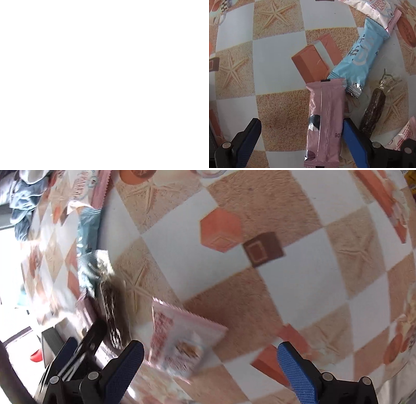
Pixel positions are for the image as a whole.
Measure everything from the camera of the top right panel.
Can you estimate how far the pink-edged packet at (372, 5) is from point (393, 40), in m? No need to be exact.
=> About 0.06 m apart.
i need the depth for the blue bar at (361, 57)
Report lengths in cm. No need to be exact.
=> Looks like 12 cm.
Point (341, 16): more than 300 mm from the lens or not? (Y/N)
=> N.
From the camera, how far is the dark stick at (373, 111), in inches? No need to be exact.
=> About 5 in from the camera.
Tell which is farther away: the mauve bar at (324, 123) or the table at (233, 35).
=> The table.
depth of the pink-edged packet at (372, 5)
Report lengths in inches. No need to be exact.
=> The depth is 5 in.
